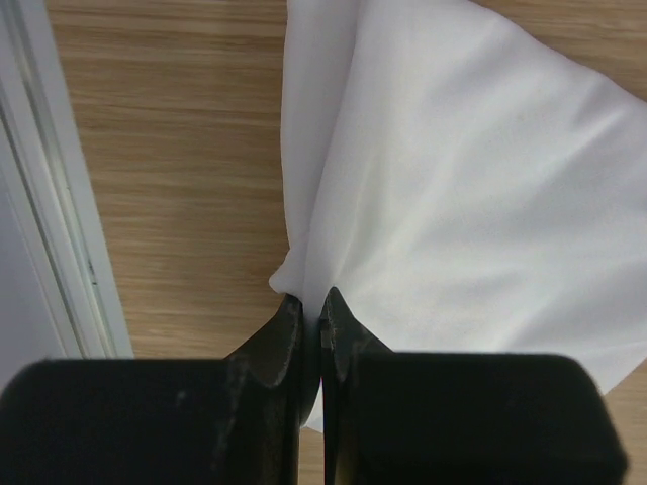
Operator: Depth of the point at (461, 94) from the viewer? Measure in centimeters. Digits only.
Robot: 13.6
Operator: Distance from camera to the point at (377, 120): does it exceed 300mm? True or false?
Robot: false
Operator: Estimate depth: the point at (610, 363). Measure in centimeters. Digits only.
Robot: 19.1
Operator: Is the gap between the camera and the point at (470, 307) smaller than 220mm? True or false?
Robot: true
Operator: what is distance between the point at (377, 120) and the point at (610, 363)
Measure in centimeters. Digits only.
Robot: 16.7
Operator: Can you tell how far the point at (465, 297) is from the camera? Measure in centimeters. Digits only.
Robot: 17.1
